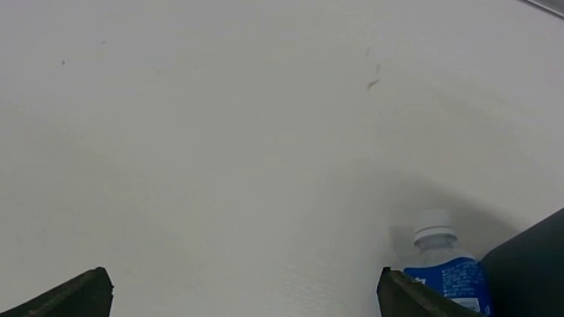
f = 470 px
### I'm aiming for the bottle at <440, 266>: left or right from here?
right

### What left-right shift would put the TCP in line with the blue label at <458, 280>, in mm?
right 144 mm

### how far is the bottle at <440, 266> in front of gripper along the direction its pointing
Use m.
approx. 0.114 m

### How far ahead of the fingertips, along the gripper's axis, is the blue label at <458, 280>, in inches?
approx. 3.9 in

